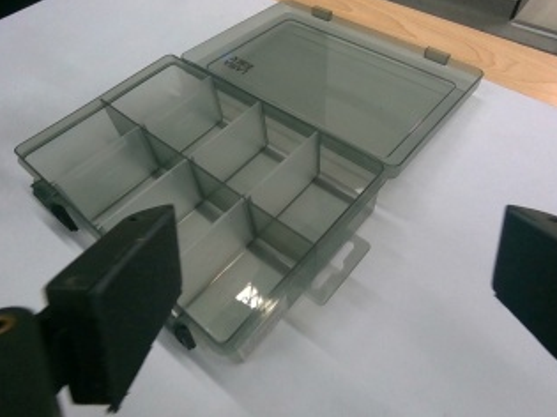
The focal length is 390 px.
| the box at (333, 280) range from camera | 21 cm |
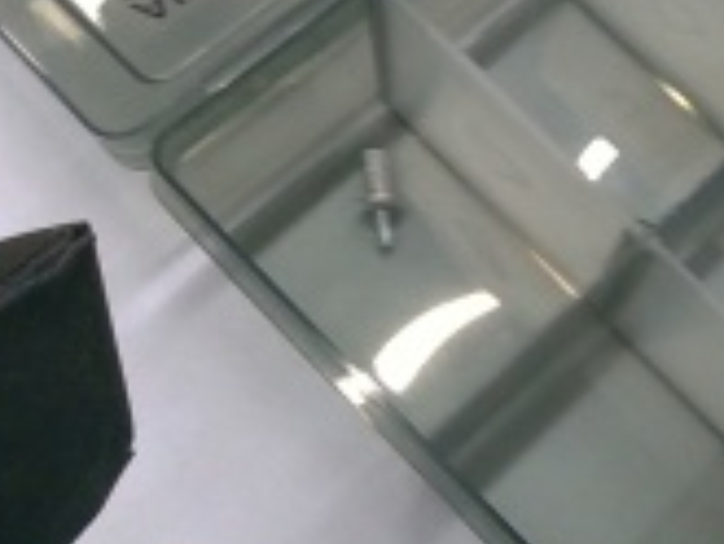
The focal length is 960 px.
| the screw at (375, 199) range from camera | 19 cm |
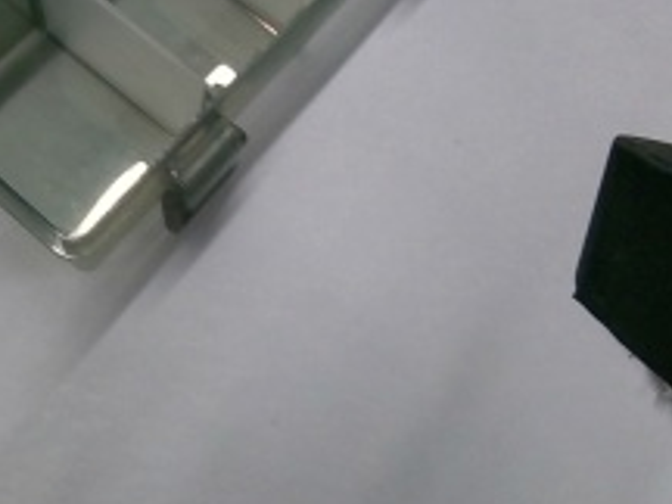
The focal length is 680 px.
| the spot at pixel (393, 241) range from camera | 20 cm |
